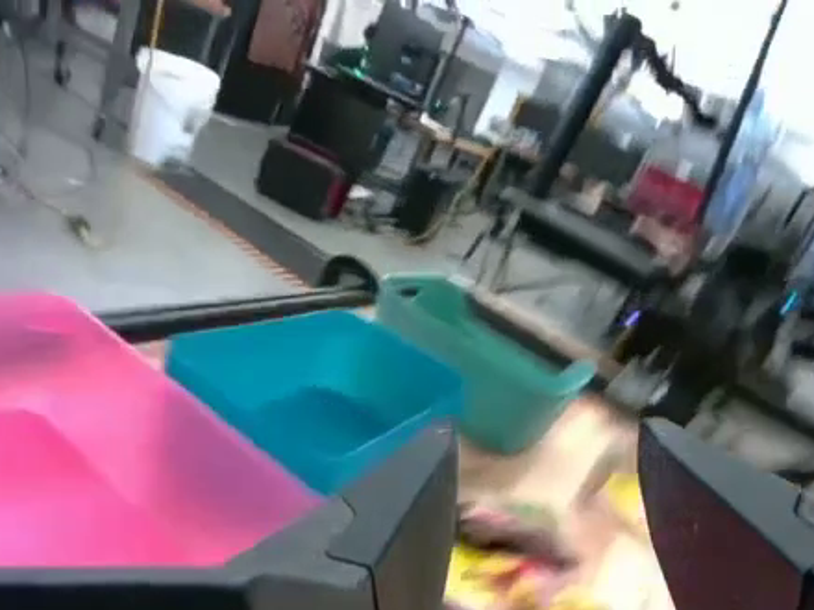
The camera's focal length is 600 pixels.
From the middle of the image, which direction, left or right, should a sideways sweep go so that it meets the pink bin at pixel [73, 468] on its way to the border?
left
Suppose someone pokes the pink bin at pixel [73, 468] so it slides left in the picture; does it go away from the centre or toward the centre of the frame?
away from the centre
